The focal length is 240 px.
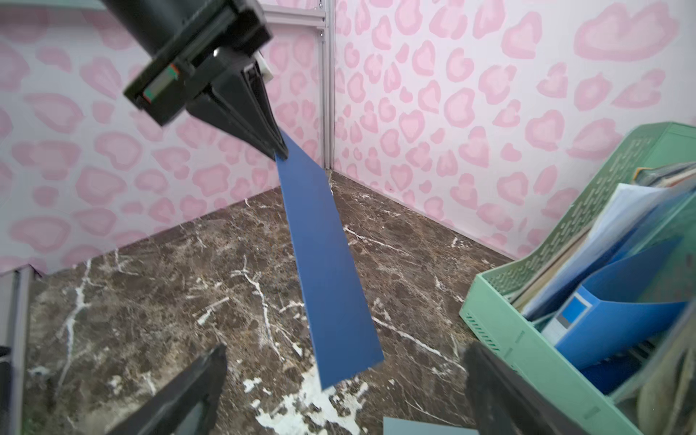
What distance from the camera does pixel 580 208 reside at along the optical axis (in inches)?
14.33

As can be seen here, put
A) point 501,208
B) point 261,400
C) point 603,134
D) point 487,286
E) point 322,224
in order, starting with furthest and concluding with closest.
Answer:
point 501,208, point 603,134, point 487,286, point 261,400, point 322,224

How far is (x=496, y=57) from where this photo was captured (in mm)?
452

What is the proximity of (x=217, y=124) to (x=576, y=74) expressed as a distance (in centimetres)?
53.1

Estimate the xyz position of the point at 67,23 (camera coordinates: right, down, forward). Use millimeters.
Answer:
(-442, -290, 387)

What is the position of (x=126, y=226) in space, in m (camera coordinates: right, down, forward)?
(-0.489, 0.018, 0.544)

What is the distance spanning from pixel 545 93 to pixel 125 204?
0.85 meters

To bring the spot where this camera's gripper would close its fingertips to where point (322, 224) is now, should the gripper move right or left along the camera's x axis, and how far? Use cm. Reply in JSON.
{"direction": "left", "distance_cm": 2.1}

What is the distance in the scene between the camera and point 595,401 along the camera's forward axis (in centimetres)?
24.0

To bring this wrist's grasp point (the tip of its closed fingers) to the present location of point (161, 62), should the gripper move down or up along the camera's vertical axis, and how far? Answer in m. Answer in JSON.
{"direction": "up", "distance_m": 0.141}

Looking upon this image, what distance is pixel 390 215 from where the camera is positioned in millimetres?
627

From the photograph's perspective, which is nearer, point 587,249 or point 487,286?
point 587,249

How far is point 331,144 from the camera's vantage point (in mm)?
826

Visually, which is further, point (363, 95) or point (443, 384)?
point (363, 95)

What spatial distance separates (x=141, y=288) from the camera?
1.406 ft

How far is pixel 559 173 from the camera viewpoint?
17.48 inches

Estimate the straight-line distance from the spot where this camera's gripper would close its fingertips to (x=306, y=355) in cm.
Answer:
29.0

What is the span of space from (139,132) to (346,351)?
23.48 inches

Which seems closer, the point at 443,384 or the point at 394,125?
the point at 443,384

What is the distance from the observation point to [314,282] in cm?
16.8

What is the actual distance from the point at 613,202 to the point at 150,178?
75.0 cm

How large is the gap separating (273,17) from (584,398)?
30.99 inches

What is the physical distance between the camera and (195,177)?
60.5cm

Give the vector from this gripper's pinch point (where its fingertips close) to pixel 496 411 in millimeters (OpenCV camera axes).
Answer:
(48, 8, -16)

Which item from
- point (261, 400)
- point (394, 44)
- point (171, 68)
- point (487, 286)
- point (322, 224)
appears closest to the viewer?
point (171, 68)

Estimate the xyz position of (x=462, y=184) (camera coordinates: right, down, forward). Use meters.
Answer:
(0.275, -0.075, 0.574)

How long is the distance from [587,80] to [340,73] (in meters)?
0.55
